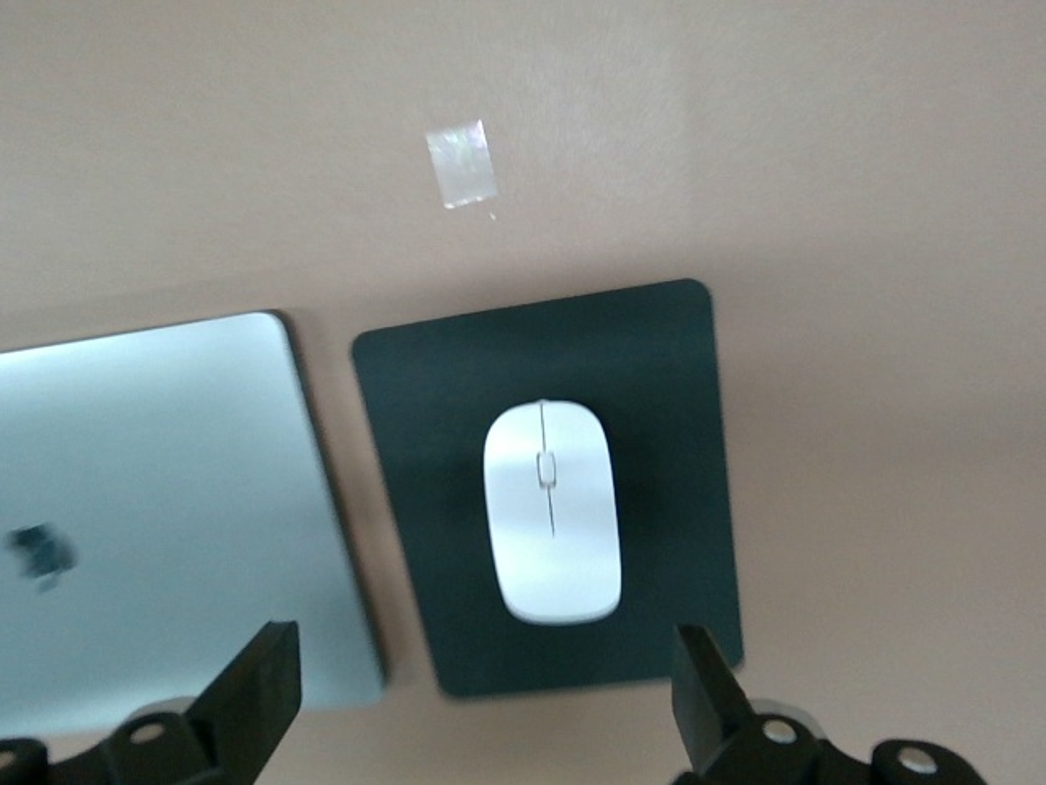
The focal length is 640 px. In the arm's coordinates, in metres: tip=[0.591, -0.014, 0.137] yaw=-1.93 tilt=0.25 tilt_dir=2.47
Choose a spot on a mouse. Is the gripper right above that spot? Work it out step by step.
Mouse: pixel (546, 450)
Going straight down, the gripper lands at: (525, 448)
Gap right in the picture ≈ 0.009 m
Gap up in the picture ≈ -0.001 m
Picture right, in the arm's axes = (cos(yaw), sin(yaw)) = (cos(-1.93), sin(-1.93)) = (-0.352, -0.936)
Picture up, in the arm's axes = (-sin(yaw), cos(yaw)) = (0.936, -0.352)
Move = gap right × picture right + gap up × picture up = 0.009 × (-0.352, -0.936) + (-0.001) × (0.936, -0.352) = (-0.004, -0.008) m
Goal = tip + move = (0.591, -0.014) + (-0.004, -0.008) = (0.587, -0.022) m
Distance to move = √((-0.004)² + (-0.008)²) = 0.009 m
Lined up (within 0.02 m)? 0.009 < 0.02, so yes
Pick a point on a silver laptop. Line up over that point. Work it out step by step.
Silver laptop: pixel (169, 515)
Going straight down, the gripper lands at: (525, 448)
Gap right in the picture ≈ -0.176 m
Gap up in the picture ≈ -0.037 m
Picture right, in the arm's axes = (cos(yaw), sin(yaw)) = (cos(-1.93), sin(-1.93)) = (-0.352, -0.936)
Picture up, in the arm's axes = (-sin(yaw), cos(yaw)) = (0.936, -0.352)
Move = gap right × picture right + gap up × picture up = -0.176 × (-0.352, -0.936) + (-0.037) × (0.936, -0.352) = (0.027, 0.178) m
Goal = tip + move = (0.591, -0.014) + (0.027, 0.178) = (0.618, 0.164) m
Distance to move = √(0.027² + 0.178²) = 0.180 m
Already lined up (within 0.02 m)? 0.180 ≥ 0.02, so no
